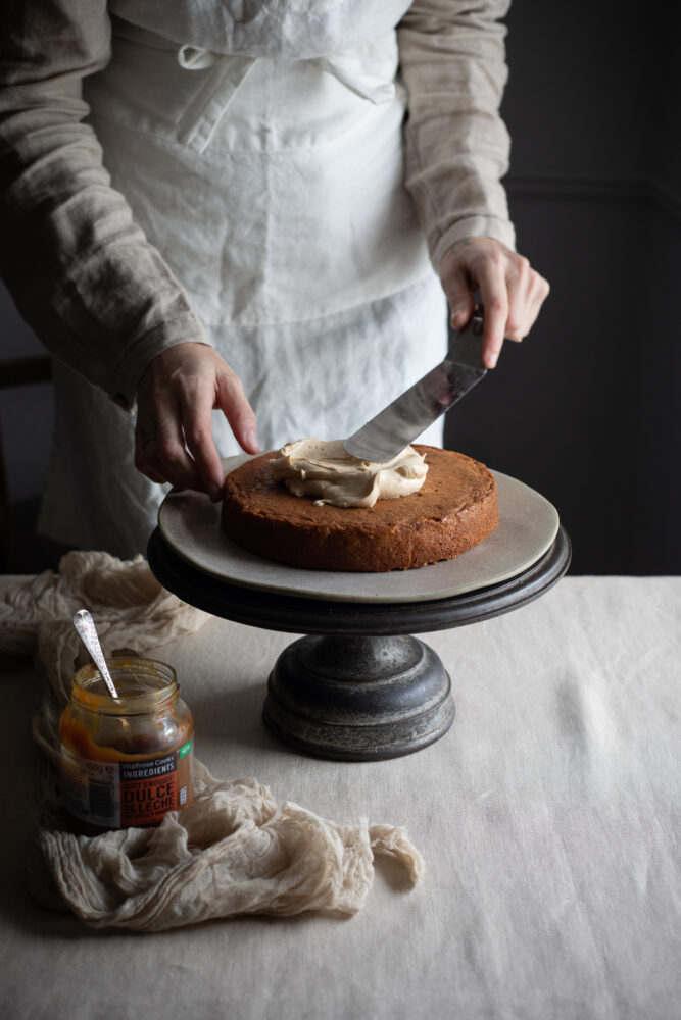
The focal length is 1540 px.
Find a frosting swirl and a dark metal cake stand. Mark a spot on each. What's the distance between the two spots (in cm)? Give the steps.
Frosting swirl: pixel (345, 473), depth ≈ 111.9 cm
Dark metal cake stand: pixel (356, 656), depth ≈ 113.3 cm
Difference across the image ≈ 13.5 cm
Depth difference = 113.3 - 111.9 = 1.4 cm
Total distance = sqrt(difference across the image^2 + depth difference^2) = sqrt(13.5^2 + 1.4^2) = 13.6 cm
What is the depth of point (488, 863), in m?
1.001
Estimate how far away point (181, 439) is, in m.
1.177
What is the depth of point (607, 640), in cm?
126.9
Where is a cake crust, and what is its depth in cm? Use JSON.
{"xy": [362, 527], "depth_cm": 106.1}
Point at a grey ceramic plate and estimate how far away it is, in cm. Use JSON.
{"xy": [342, 585], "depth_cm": 104.0}
